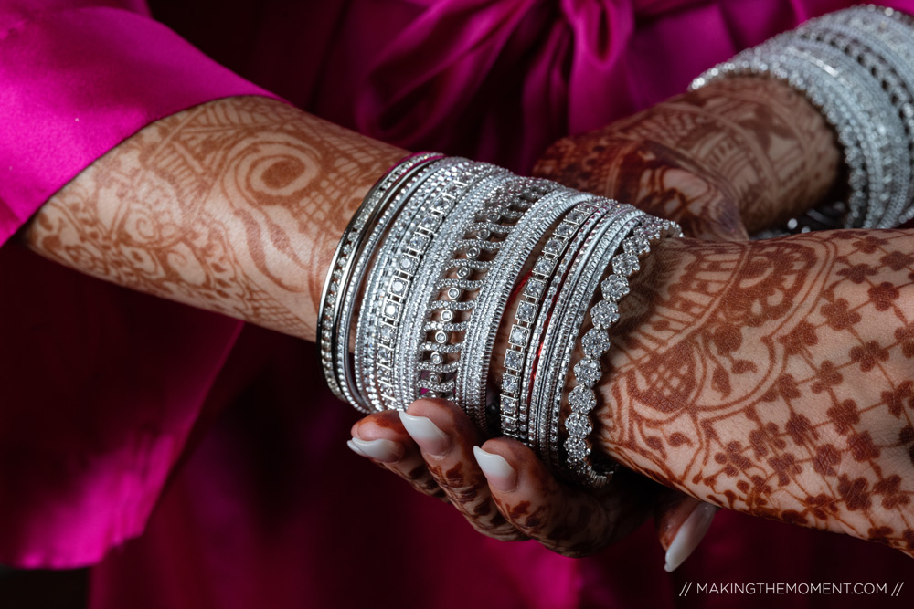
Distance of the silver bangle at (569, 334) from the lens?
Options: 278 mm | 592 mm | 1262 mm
278 mm
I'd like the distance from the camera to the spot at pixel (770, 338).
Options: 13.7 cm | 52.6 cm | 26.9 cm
26.9 cm
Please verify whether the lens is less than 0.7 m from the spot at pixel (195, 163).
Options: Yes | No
Yes
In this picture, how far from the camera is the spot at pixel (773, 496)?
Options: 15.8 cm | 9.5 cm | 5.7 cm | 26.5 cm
26.5 cm
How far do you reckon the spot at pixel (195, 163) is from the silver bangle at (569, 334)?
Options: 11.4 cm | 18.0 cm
11.4 cm
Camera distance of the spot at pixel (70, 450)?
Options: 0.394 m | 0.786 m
0.394 m
